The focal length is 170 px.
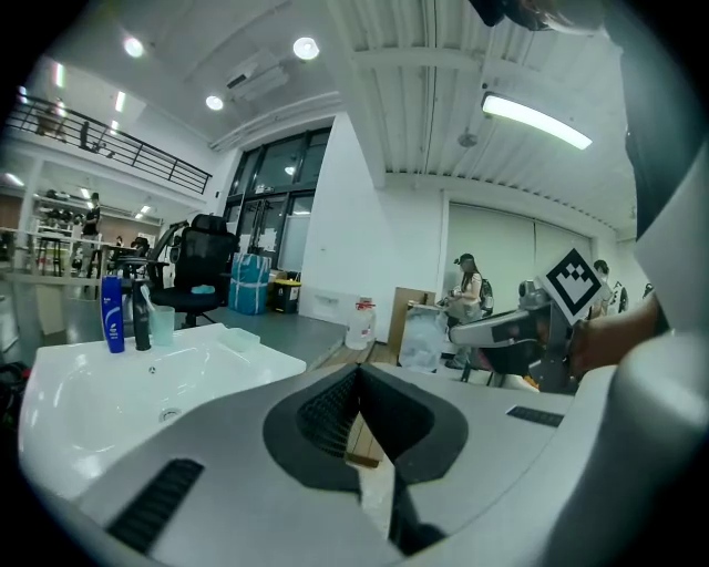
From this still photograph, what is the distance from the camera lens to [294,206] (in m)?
3.56

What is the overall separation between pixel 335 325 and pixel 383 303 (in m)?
0.82

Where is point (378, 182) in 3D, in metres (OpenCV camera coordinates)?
(0.369, -1.640, 2.485)

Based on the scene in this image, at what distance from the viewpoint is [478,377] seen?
5.523 feet

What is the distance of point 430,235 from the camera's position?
2.43m

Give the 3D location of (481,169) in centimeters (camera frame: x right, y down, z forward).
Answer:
(185.0, -166.0, 184.6)

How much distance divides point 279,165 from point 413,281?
4438 millimetres

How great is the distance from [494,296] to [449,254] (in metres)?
1.03

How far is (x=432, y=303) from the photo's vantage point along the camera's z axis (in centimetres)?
233.3

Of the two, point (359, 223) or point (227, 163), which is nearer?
point (359, 223)

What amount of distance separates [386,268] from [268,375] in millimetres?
2394

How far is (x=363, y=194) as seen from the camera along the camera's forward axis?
106.72 inches

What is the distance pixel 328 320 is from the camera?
267.8cm

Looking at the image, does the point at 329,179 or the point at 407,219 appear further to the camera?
the point at 329,179

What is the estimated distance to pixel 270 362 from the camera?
0.39 m

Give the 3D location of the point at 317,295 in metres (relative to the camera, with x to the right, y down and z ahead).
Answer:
(-0.643, 0.215, 2.762)

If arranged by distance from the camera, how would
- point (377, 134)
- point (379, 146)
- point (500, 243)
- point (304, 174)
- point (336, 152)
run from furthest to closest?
point (304, 174)
point (336, 152)
point (500, 243)
point (379, 146)
point (377, 134)

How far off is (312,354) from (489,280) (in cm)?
275.2

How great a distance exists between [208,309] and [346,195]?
2.69 metres

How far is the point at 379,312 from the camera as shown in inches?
101.69

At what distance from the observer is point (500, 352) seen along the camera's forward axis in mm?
175

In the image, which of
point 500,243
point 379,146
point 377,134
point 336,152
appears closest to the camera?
point 377,134

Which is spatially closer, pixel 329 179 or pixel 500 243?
pixel 500 243
